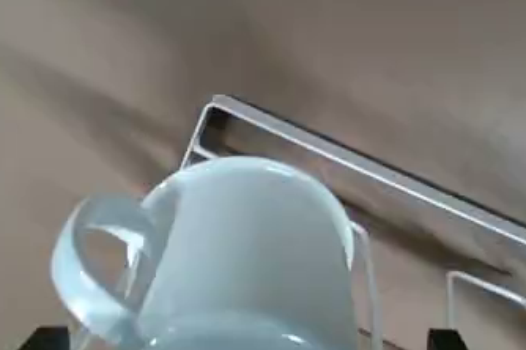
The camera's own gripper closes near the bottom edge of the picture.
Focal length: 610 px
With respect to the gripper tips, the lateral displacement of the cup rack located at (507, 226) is 11.5cm to the right.
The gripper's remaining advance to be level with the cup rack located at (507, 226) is 14.3cm.
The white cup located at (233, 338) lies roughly 1.1cm from the fingertips.
